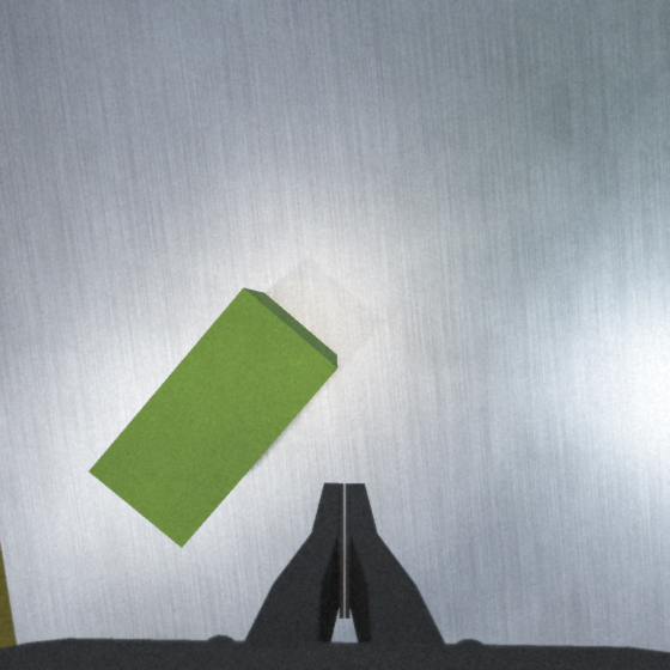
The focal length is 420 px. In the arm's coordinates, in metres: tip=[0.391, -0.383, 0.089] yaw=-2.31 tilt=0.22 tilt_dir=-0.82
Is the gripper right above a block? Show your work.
Block: pixel (215, 414)
Going straight down, the gripper lands at: (339, 404)
Error right in the picture ≈ -0.057 m
Error up in the picture ≈ 0.008 m (measured in the arm's xy plane; from this camera angle, the point appears below the landing spot)
Picture right, in the arm's axes = (cos(yaw), sin(yaw)) = (cos(-2.31), sin(-2.31)) = (-0.674, -0.739)
Picture up, in the arm's axes = (-sin(yaw), cos(yaw)) = (0.739, -0.674)
Move = error right · picture right + error up · picture up = -0.057 · (-0.674, -0.739) + 0.008 · (0.739, -0.674) = (0.044, 0.037) m
New position = tip + move = (0.391, -0.383) + (0.044, 0.037) = (0.435, -0.346) m
Length of the move = √(0.044² + 0.037²) = 0.057 m
Lined up (within 0.02 m)? 0.057 ≥ 0.02, so no
